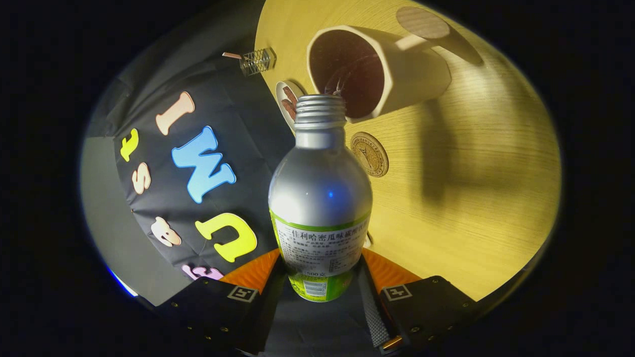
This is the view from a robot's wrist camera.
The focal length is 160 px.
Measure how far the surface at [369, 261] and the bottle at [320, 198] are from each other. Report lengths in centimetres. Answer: 8.3
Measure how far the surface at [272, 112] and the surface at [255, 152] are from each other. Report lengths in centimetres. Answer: 23.4
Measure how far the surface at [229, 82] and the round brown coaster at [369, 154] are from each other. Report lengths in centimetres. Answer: 81.4
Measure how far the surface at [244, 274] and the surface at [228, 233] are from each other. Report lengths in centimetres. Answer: 79.5
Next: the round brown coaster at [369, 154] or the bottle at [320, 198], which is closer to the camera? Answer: bottle
